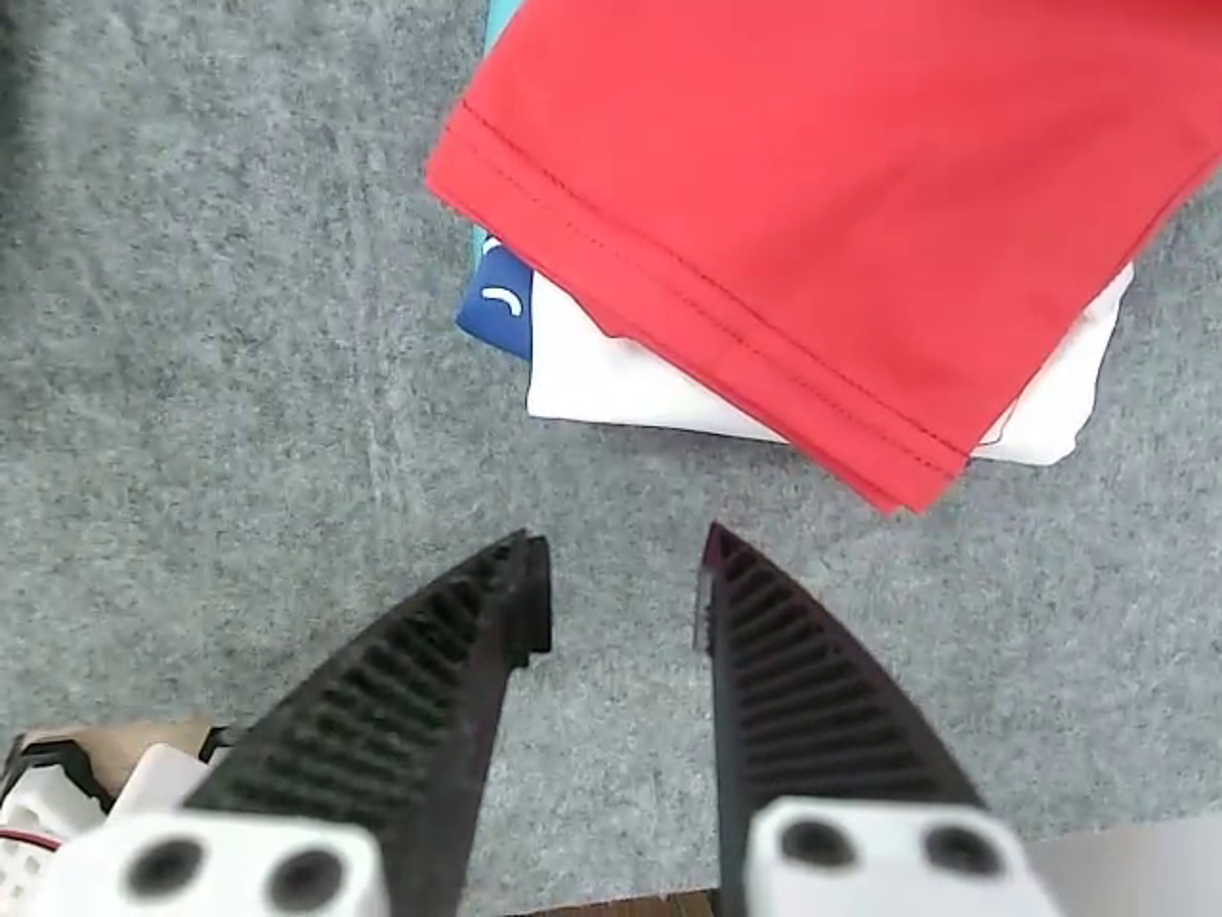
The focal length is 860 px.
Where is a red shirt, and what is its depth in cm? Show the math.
Position in the image: (842, 213)
Endpoints: (485, 255), (1133, 255)
Size in pixels = 1133 - 485 = 648 px
Physical size ≈ 15.3 cm
Depth = focal length × physical size / size in pixels = 860 × 15.3 / 648 = 20.3 cm
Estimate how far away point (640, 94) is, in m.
0.196
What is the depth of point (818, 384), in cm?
20.6
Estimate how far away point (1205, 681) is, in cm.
33.4
